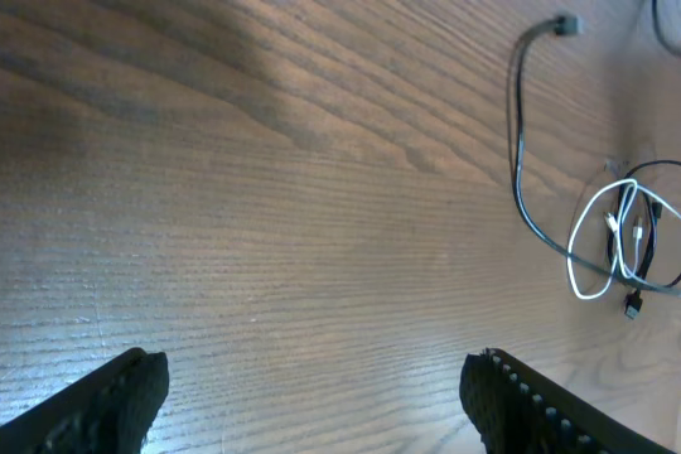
- Quick sanity check: is the small plug near column 568, row 20 closer than 20 inches to the end effector tips?
- Yes.
